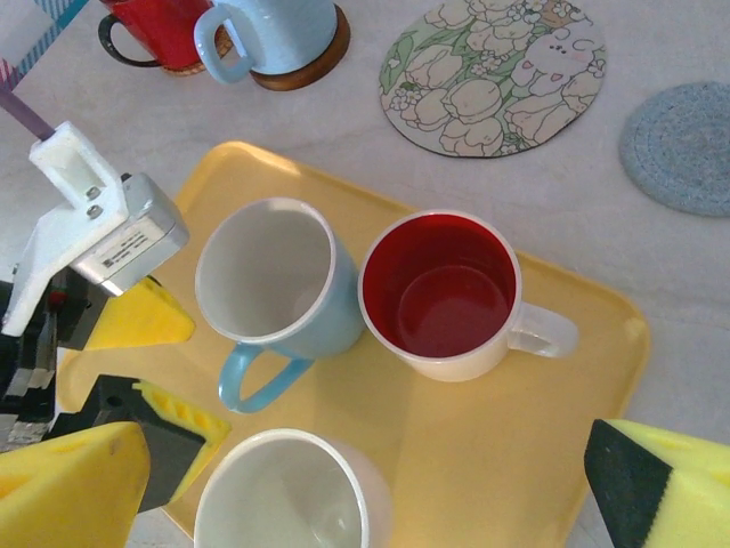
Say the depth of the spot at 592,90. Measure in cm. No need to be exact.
about 34 cm

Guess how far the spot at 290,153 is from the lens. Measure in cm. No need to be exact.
about 40 cm

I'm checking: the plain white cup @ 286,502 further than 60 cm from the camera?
no

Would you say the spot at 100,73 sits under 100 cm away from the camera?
yes

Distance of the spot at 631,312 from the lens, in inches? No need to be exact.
about 11 in

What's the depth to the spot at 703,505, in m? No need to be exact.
about 0.06 m

